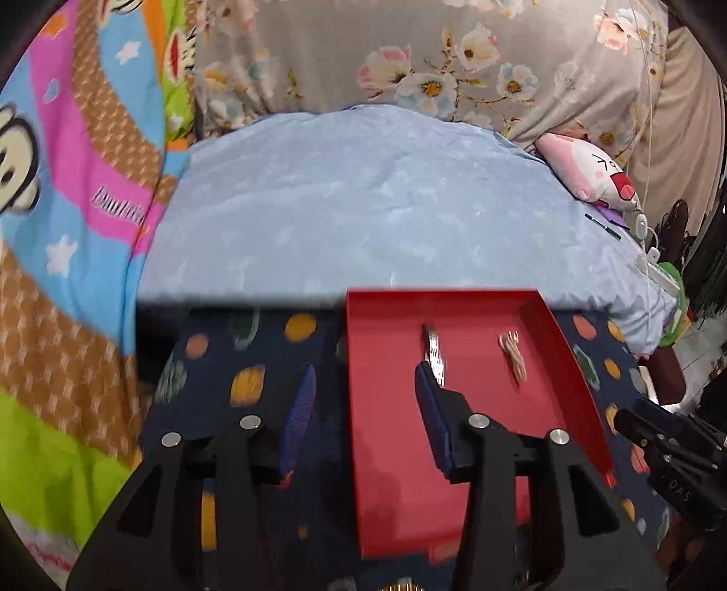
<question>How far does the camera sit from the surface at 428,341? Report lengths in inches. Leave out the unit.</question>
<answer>11.7</answer>
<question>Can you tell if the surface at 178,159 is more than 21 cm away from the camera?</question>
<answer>yes</answer>
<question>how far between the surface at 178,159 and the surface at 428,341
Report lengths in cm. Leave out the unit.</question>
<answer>64.4</answer>
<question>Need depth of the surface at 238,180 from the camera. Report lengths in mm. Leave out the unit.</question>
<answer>470</answer>
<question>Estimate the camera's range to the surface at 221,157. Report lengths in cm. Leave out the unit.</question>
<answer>56.0</answer>
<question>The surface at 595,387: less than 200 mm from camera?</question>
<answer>no</answer>
